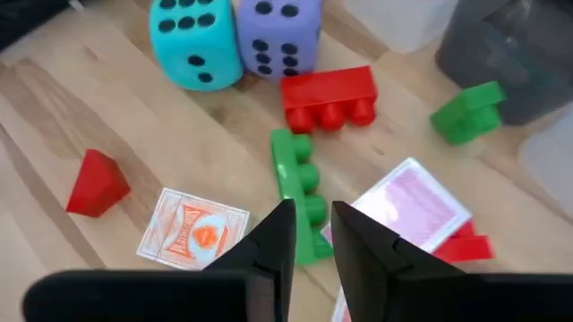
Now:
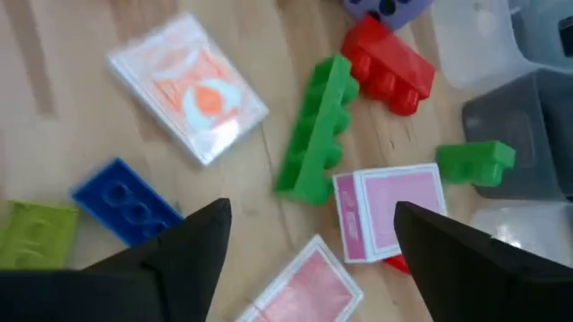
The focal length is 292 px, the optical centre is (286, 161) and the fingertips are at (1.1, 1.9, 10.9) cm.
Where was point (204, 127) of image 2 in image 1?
[212, 257]
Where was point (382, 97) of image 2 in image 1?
[340, 124]
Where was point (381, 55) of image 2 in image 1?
[312, 96]
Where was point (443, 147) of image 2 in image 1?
[435, 113]
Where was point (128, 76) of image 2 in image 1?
[150, 256]
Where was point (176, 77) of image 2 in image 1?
[177, 235]
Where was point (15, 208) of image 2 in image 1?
out of view
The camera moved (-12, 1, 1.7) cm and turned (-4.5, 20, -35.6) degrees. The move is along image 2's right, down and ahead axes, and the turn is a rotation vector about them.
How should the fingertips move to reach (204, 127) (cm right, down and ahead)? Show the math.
In image 1: (212, 257)
Lens distortion: small
With the camera's turn undone = (212, 257) rotated by (4.5, -20, 35.6) degrees = (50, 144)
Shift in x = 50 - 204 = -154 px
Pixels from centre = 50 - 286 = -236 px
Depth = (focal length * move right - pixels from centre * move ahead) / shift = (292 * (-12) - (-236) * 1.7) / (-154) = (-3504 - (-401.2)) / (-154) = -3102.8 / (-154) = 20.1 cm
Right of the camera = (x - centre x) * depth / focal length = (204 - 286) * 20.1 / 292 = -5.6 cm
Down from the camera = (y - centre y) * depth / focal length = (127 - 161) * 20.1 / 292 = -2.3 cm
Offset = (right, down, depth) - fingertips = (-5.6, -2.3, 20.1) - (1.1, 1.9, 10.9) = (-6.7, -4.2, 9.2) cm
Would the fingertips close on that exact spot? no
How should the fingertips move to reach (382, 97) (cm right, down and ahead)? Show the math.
In image 1: (340, 124)
Lens distortion: small
With the camera's turn undone = (340, 124) rotated by (4.5, -20, 35.6) degrees = (262, 110)
Shift in x = 262 - 382 = -120 px
Pixels from centre = 262 - 286 = -24 px
Depth = (focal length * move right - pixels from centre * move ahead) / shift = (292 * (-12) - (-24) * 1.7) / (-120) = (-3504 - (-40.8)) / (-120) = -3463.2 / (-120) = 28.9 cm
Right of the camera = (x - centre x) * depth / focal length = (382 - 286) * 28.9 / 292 = 9.5 cm
Down from the camera = (y - centre y) * depth / focal length = (97 - 161) * 28.9 / 292 = -6.3 cm
Offset = (right, down, depth) - fingertips = (9.5, -6.3, 28.9) - (1.1, 1.9, 10.9) = (8.4, -8.2, 18.0) cm
Would the fingertips close on that exact spot? no
